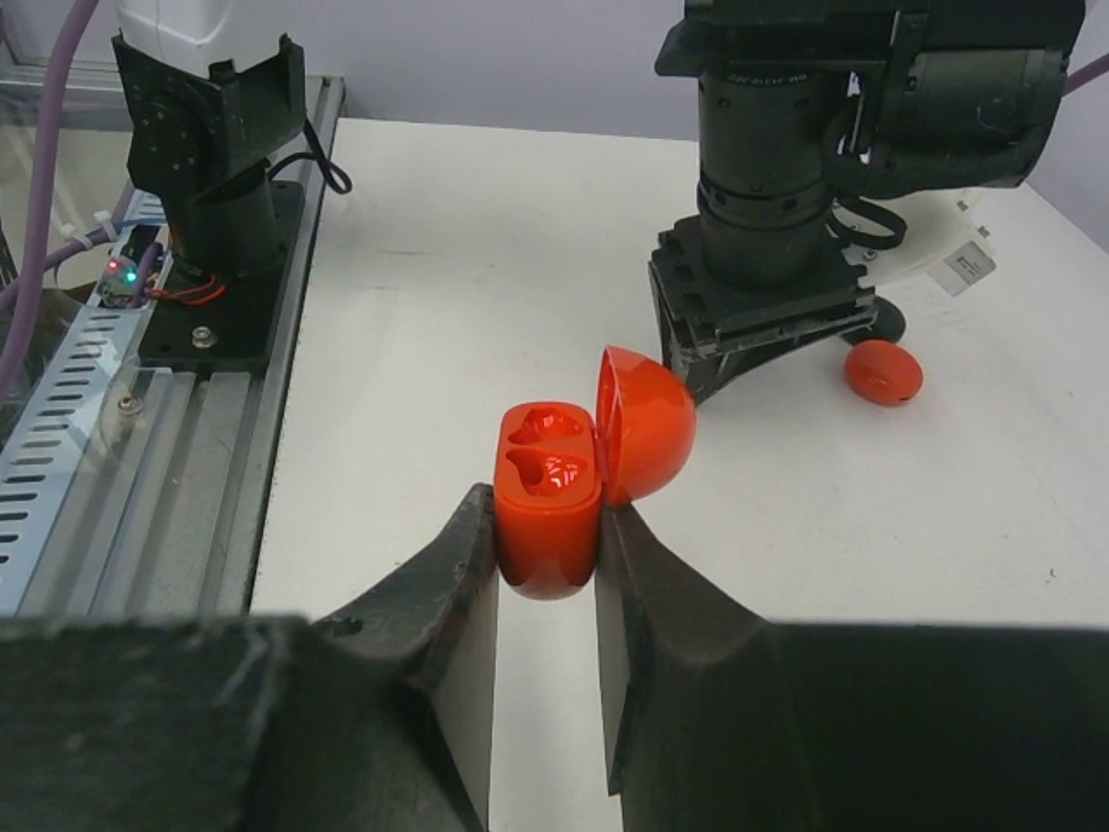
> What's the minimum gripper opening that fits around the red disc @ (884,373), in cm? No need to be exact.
5 centimeters
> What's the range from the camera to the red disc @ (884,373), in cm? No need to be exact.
43 centimeters
